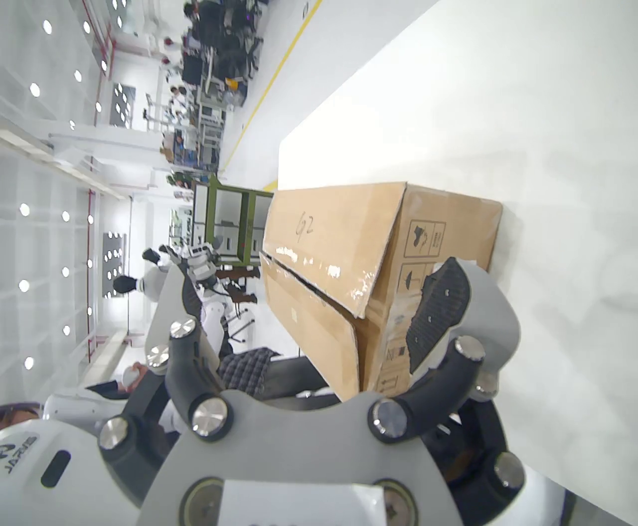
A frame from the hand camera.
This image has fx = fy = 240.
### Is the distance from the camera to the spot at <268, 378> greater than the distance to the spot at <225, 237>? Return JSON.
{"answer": false}

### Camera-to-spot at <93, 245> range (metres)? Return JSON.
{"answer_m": 5.56}

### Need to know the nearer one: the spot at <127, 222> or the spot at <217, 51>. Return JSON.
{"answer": "spot at <217, 51>"}

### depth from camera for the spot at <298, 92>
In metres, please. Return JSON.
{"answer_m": 2.31}

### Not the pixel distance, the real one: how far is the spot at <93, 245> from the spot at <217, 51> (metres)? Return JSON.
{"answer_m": 5.31}

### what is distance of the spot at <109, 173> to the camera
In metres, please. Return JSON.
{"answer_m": 5.55}

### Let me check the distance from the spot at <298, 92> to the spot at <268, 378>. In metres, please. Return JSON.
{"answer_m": 2.51}

